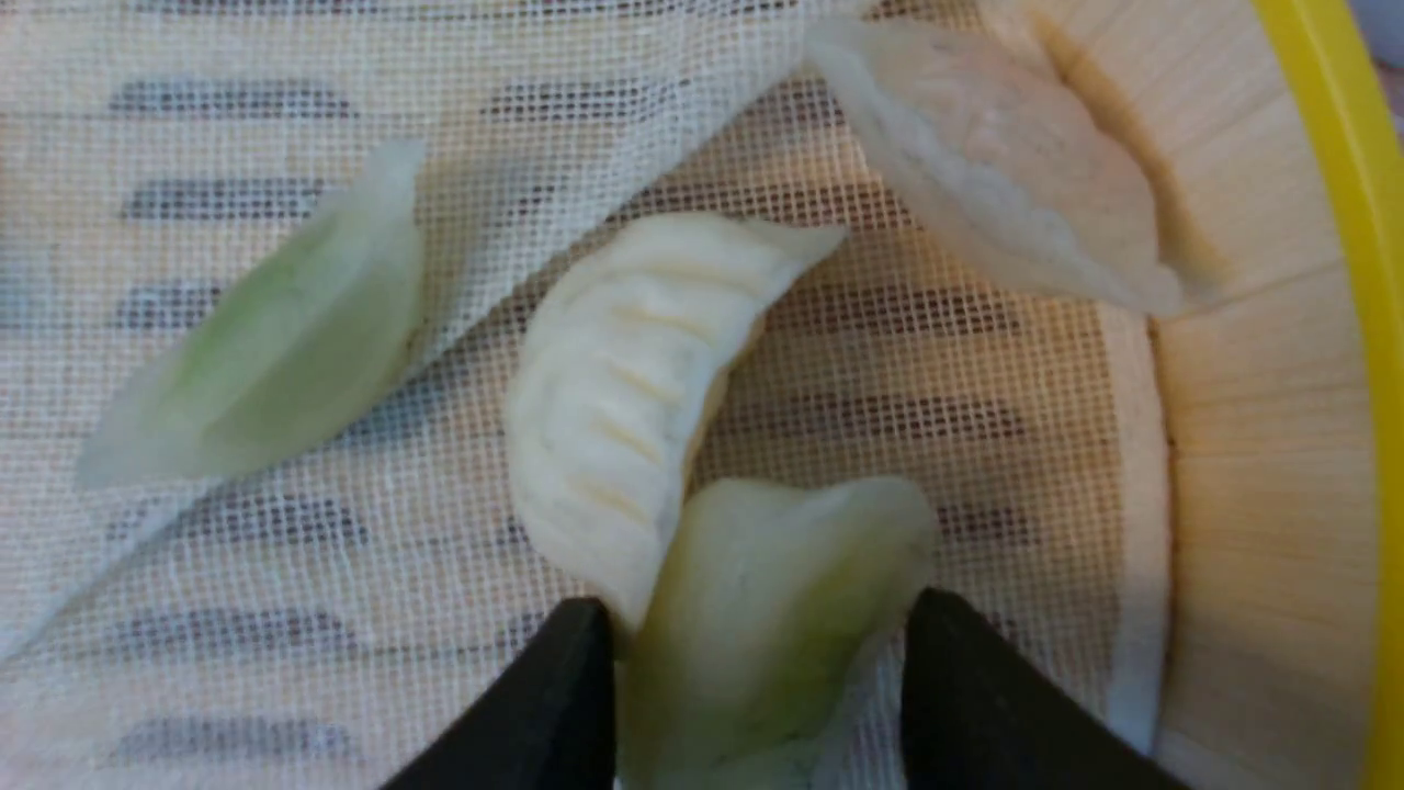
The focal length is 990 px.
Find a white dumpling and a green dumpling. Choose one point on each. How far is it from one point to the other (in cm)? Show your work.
White dumpling: at (624, 384), depth ≈ 10.6 cm
Green dumpling: at (767, 571), depth ≈ 10.1 cm
Gap in the image plane ≈ 2.4 cm
Depth gap = 10.6 - 10.1 = 0.5 cm
Distance = √(gap in the image plane² + depth gap²) = √(2.4² + 0.5²) = 2.5 cm
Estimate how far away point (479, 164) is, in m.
0.126
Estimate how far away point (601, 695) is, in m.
0.098
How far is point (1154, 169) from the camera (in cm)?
12.0
